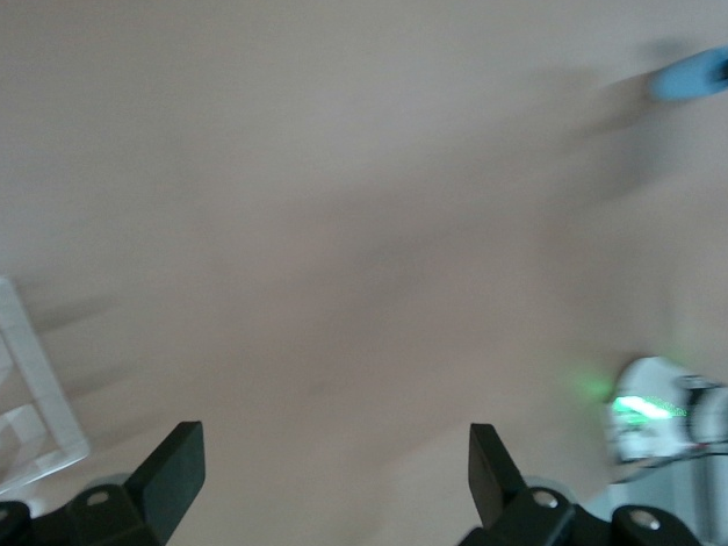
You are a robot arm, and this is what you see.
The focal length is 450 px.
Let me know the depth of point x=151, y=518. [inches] 4.5in
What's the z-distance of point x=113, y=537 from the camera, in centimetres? 8.5cm
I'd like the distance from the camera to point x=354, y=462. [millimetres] 692mm
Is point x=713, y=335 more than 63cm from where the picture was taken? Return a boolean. true
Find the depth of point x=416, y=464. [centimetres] 74.2cm
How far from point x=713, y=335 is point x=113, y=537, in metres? 1.305m
